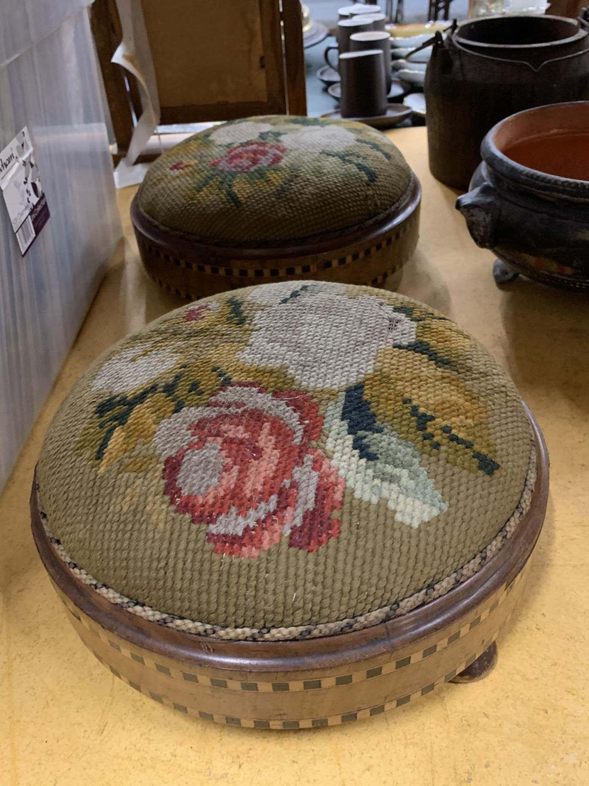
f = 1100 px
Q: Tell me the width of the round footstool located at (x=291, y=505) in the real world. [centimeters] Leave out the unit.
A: 29.6
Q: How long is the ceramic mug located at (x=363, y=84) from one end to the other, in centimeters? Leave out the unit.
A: 9.0
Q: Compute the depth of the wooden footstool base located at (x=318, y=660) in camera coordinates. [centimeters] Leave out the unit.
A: 59.7
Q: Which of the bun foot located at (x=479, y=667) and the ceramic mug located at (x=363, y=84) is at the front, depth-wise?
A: bun foot
